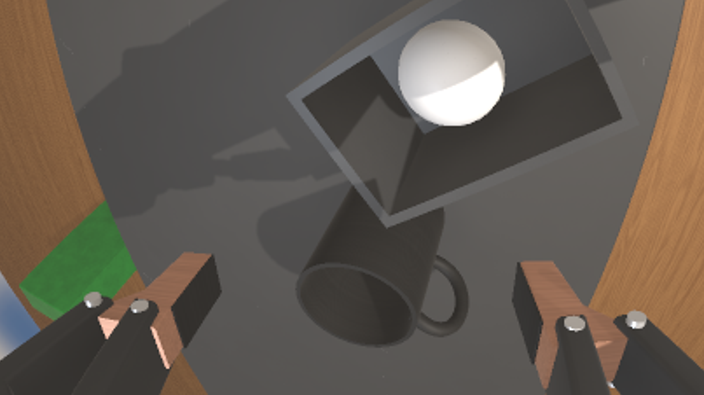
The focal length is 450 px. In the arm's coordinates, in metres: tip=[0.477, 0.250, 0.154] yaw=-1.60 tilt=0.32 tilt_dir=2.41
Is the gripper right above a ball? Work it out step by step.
Ball: pixel (451, 72)
Spot straight below the gripper: (436, 105)
Offset right in the picture ≈ 0.007 m
Offset up in the picture ≈ 0.017 m
Picture right, in the arm's axes = (cos(yaw), sin(yaw)) = (cos(-1.60), sin(-1.60)) = (-0.029, -1.000)
Picture up, in the arm's axes = (-sin(yaw), cos(yaw)) = (1.000, -0.029)
Move = offset right × picture right + offset up × picture up = 0.007 × (-0.029, -1.000) + 0.017 × (1.000, -0.029) = (0.017, -0.007) m
Goal = tip + move = (0.477, 0.250) + (0.017, -0.007) = (0.494, 0.243) m
Distance to move = √(0.017² + (-0.007)²) = 0.018 m
Lined up (within 0.02 m)? 0.018 < 0.02, so yes
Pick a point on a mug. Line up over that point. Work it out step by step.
Mug: pixel (386, 259)
Spot straight below the gripper: (436, 105)
Offset right in the picture ≈ -0.021 m
Offset up in the picture ≈ -0.085 m
Picture right, in the arm's axes = (cos(yaw), sin(yaw)) = (cos(-1.60), sin(-1.60)) = (-0.029, -1.000)
Picture up, in the arm's axes = (-sin(yaw), cos(yaw)) = (1.000, -0.029)
Move = offset right × picture right + offset up × picture up = -0.021 × (-0.029, -1.000) + (-0.085) × (1.000, -0.029) = (-0.084, 0.023) m
Goal = tip + move = (0.477, 0.250) + (-0.084, 0.023) = (0.393, 0.273) m
Distance to move = √((-0.084)² + 0.023²) = 0.087 m
Lined up before the move (within 0.02 m)? 0.087 ≥ 0.02, so no
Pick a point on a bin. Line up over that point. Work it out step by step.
Bin: pixel (530, 109)
Spot straight below the gripper: (436, 105)
Offset right in the picture ≈ 0.046 m
Offset up in the picture ≈ -0.005 m
Picture right, in the arm's axes = (cos(yaw), sin(yaw)) = (cos(-1.60), sin(-1.60)) = (-0.029, -1.000)
Picture up, in the arm's axes = (-sin(yaw), cos(yaw)) = (1.000, -0.029)
Move = offset right × picture right + offset up × picture up = 0.046 × (-0.029, -1.000) + (-0.005) × (1.000, -0.029) = (-0.006, -0.046) m
Goal = tip + move = (0.477, 0.250) + (-0.006, -0.046) = (0.471, 0.204) m
Distance to move = √((-0.006)² + (-0.046)²) = 0.046 m
Lined up before the move (within 0.02 m)? 0.046 ≥ 0.02, so no
